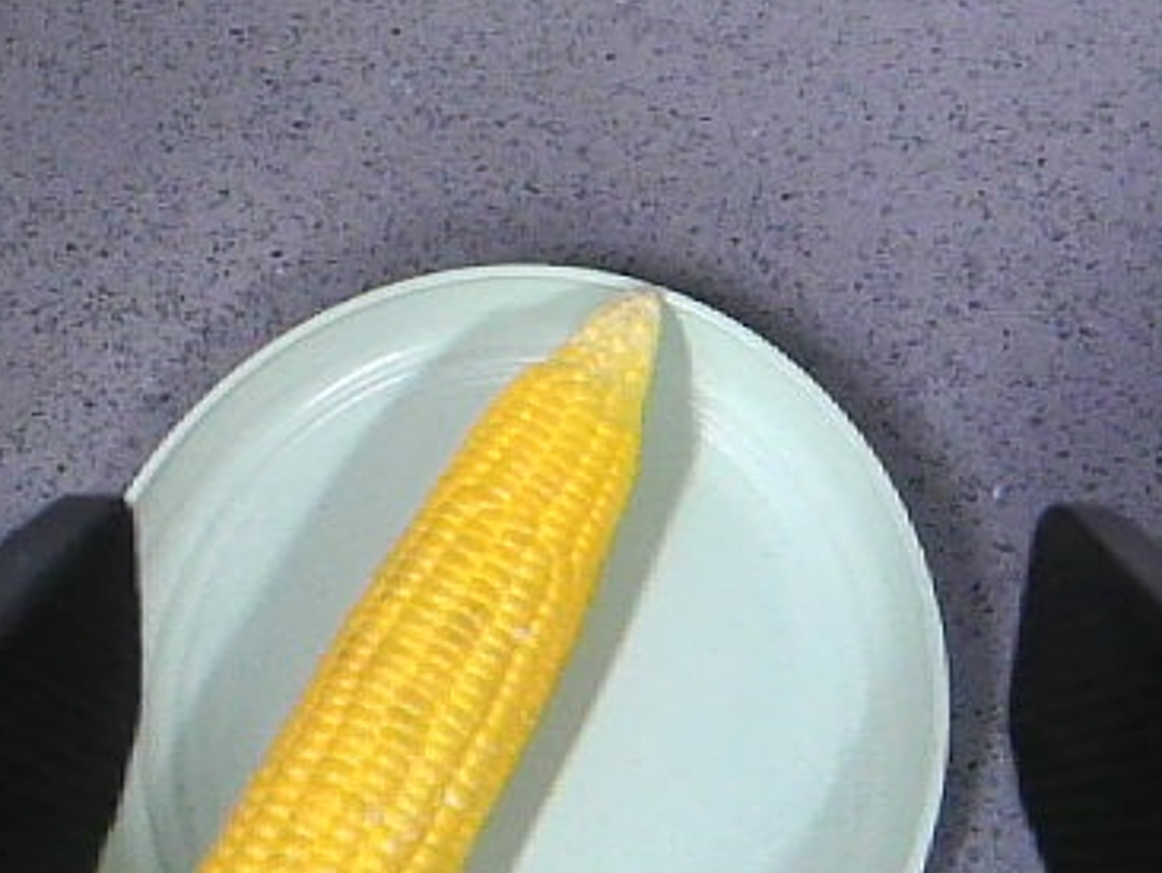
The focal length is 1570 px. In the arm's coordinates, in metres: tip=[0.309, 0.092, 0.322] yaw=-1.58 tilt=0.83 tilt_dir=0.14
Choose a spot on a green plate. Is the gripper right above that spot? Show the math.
Green plate: at (700, 858)
Spot straight below the gripper: (740, 860)
Gap right in the image: about -0.009 m
Gap up in the image: about 0.001 m
Image right, in the arm's axes = (cos(yaw), sin(yaw)) = (cos(-1.58), sin(-1.58)) = (-0.009, -1.000)
Image up, in the arm's axes = (-sin(yaw), cos(yaw)) = (1.000, -0.009)
Move = gap right * image right + gap up * image up = -0.009 * (-0.009, -1.000) + 0.001 * (1.000, -0.009) = (0.001, 0.009) m
New position = tip + move = (0.309, 0.092) + (0.001, 0.009) = (0.310, 0.101) m
Distance to move = sqrt(0.001^2 + 0.009^2) = 0.009 m
Lined up (within 0.02 m)? 0.009 < 0.02, so yes
